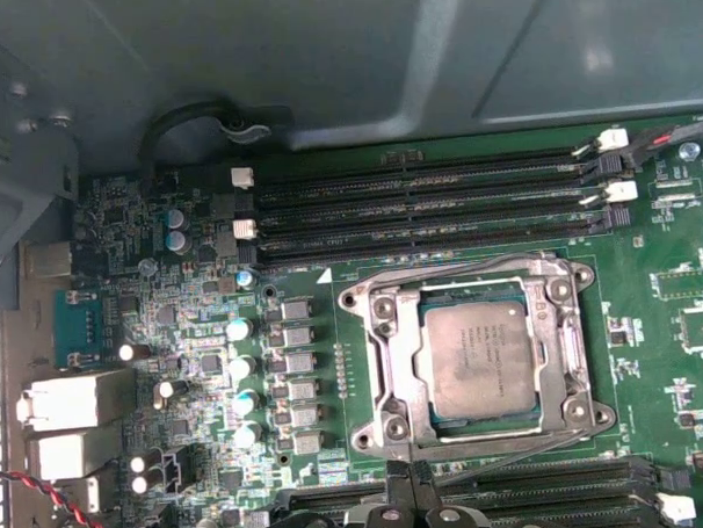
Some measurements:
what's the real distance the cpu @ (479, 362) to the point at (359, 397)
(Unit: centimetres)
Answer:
5
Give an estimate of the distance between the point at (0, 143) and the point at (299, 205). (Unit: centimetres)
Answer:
10
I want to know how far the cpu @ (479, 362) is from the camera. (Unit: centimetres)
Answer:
17
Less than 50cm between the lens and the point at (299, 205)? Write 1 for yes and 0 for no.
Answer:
1
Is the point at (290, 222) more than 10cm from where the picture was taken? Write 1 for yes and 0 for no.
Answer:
1
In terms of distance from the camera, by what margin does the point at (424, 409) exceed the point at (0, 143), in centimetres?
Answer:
5
